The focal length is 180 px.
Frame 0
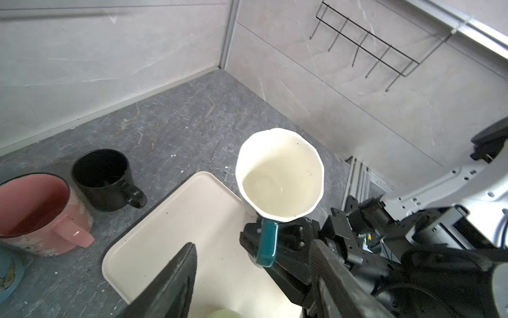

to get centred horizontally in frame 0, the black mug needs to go right.
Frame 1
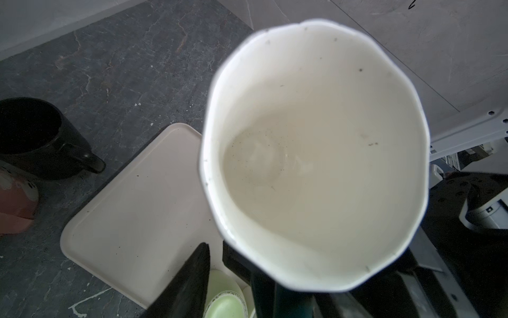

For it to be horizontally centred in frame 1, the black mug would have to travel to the right.
